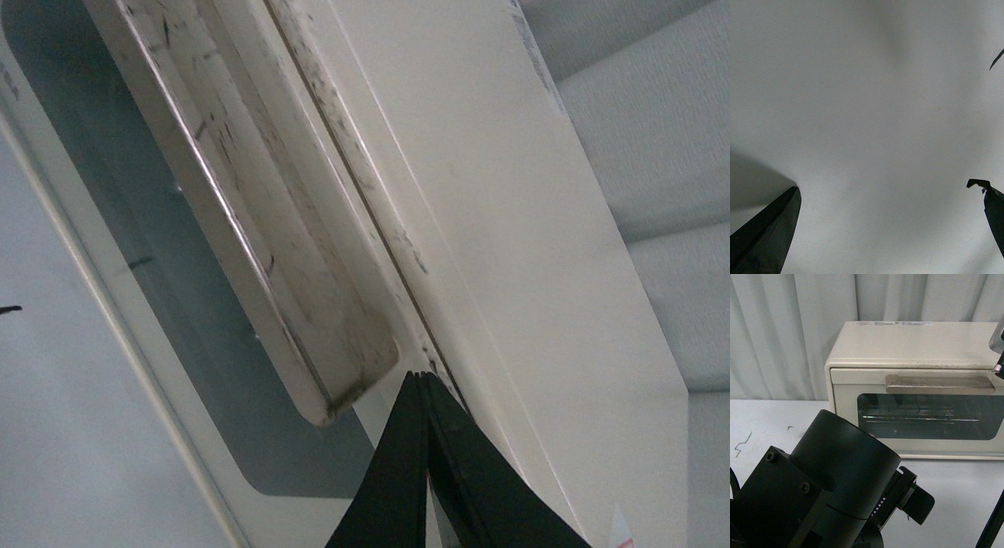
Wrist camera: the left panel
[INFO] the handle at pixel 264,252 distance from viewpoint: 9.2 cm.
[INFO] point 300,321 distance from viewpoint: 9.4 cm.
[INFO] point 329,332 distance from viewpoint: 9.8 cm.
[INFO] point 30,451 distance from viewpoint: 20.6 cm.
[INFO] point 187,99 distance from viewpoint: 9.0 cm.
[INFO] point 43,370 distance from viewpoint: 21.9 cm.
